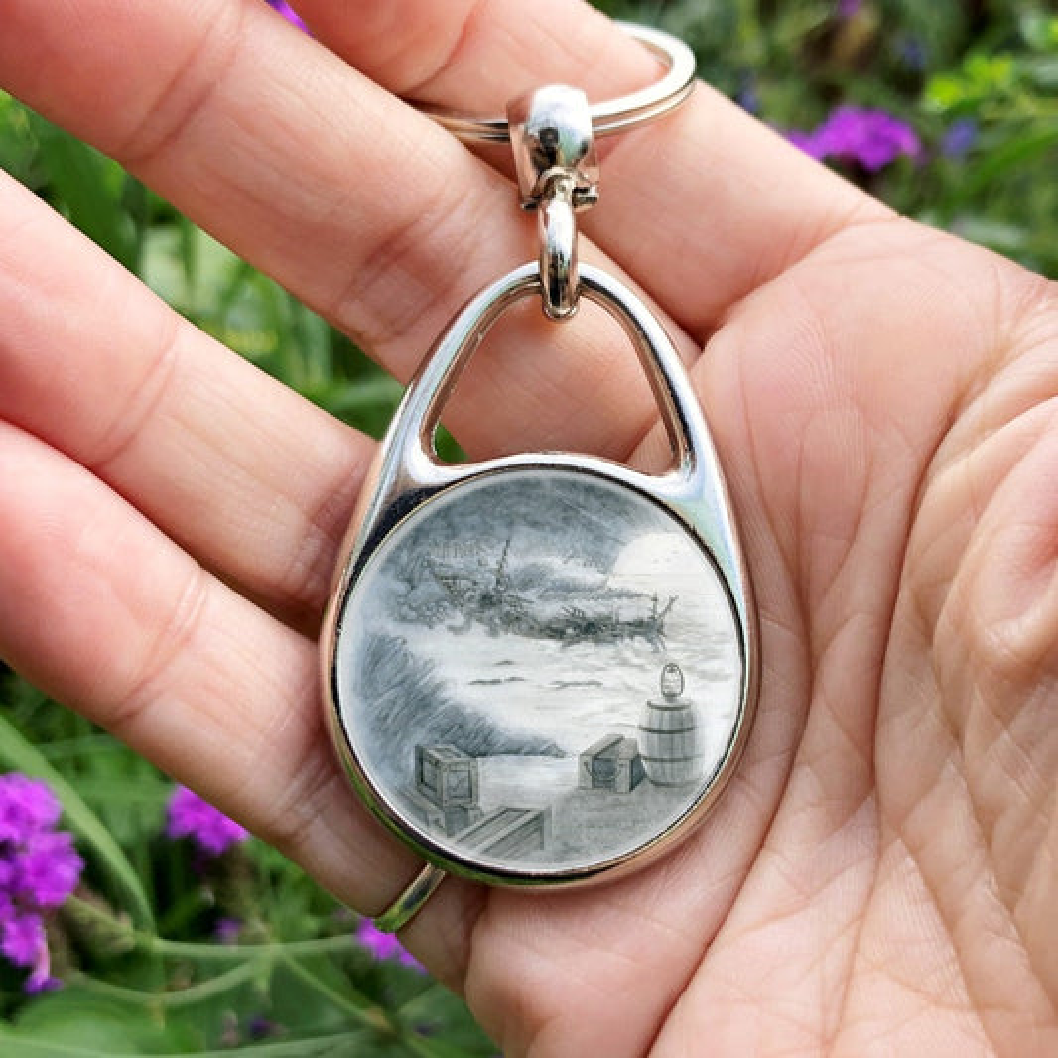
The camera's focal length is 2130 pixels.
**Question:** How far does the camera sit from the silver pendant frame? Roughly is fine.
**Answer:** 188 millimeters

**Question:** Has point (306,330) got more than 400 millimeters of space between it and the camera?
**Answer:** no

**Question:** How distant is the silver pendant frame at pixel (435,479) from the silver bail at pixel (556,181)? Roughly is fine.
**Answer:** 30 millimeters

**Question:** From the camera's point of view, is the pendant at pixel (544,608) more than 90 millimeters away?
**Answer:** yes

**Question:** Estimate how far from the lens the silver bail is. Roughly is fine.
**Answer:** 194 millimeters

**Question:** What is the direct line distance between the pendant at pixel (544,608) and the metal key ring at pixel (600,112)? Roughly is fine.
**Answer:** 48 millimeters

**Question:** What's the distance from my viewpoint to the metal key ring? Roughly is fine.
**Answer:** 199 millimeters

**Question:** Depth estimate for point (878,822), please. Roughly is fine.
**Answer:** 179 millimeters

